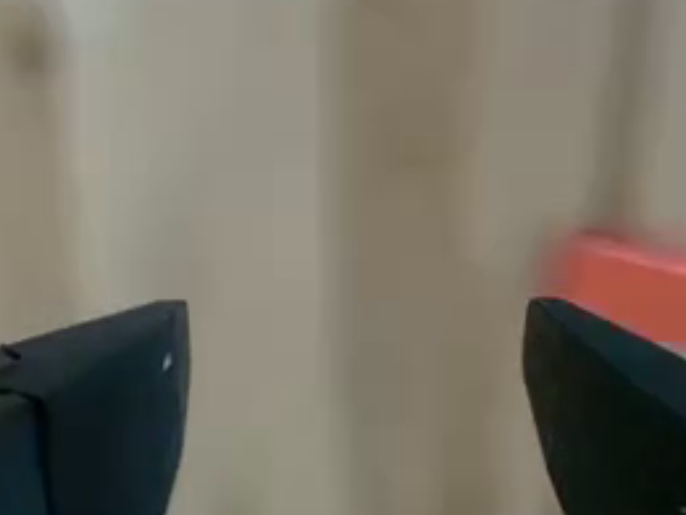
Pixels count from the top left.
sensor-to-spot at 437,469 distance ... 35 cm
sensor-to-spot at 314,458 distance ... 34 cm
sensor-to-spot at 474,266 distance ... 31 cm
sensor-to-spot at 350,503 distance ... 35 cm
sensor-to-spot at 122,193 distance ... 29 cm
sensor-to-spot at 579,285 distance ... 31 cm
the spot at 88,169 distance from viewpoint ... 28 cm
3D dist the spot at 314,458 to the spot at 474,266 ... 10 cm
